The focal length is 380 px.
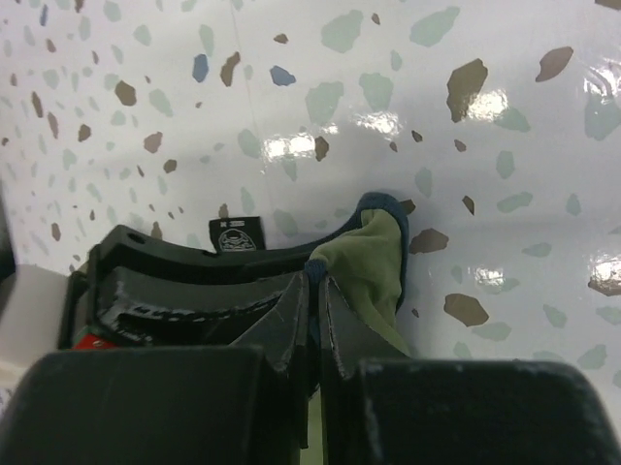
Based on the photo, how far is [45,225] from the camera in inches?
14.00

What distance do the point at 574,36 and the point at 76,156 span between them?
1.085 feet

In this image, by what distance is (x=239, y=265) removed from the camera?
0.17 metres

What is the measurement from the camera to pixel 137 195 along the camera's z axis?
0.917ft

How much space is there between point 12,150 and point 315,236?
0.32m

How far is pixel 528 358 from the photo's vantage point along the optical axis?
1.31 inches

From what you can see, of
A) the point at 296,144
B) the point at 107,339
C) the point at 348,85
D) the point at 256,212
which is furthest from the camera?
the point at 256,212

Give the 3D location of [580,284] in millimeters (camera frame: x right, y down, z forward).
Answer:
(111, 19, 160)

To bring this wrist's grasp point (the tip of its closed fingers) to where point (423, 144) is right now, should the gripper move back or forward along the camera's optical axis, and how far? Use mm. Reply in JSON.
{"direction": "forward", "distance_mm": 25}

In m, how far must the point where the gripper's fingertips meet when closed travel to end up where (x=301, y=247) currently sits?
0.05

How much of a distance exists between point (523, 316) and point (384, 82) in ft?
0.41

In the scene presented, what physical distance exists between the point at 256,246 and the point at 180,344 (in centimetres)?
10.9

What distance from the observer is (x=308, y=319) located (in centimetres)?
10.1

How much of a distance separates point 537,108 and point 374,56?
7.3 centimetres

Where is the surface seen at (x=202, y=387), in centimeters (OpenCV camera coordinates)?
(-1.0, 1.2, 3.2)

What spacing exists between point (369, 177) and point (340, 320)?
109 millimetres

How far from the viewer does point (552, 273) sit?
0.537 feet

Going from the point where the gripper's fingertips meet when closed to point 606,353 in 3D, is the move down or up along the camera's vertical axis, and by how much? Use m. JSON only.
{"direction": "down", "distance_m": 0.032}

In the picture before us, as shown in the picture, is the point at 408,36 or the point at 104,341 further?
the point at 408,36

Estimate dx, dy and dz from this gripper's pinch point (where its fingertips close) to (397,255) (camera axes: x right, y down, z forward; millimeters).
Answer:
(37, -10, 23)

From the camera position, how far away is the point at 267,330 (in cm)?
8.9

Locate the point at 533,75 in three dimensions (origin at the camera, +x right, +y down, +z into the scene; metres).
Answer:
(0.084, -0.064, 0.147)

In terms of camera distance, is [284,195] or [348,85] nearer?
[348,85]

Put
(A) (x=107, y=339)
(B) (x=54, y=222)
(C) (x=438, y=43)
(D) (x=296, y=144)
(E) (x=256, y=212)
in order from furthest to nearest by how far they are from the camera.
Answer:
1. (B) (x=54, y=222)
2. (E) (x=256, y=212)
3. (D) (x=296, y=144)
4. (C) (x=438, y=43)
5. (A) (x=107, y=339)

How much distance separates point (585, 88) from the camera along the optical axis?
5.54 inches

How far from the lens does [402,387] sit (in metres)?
0.03

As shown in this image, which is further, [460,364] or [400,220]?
[400,220]
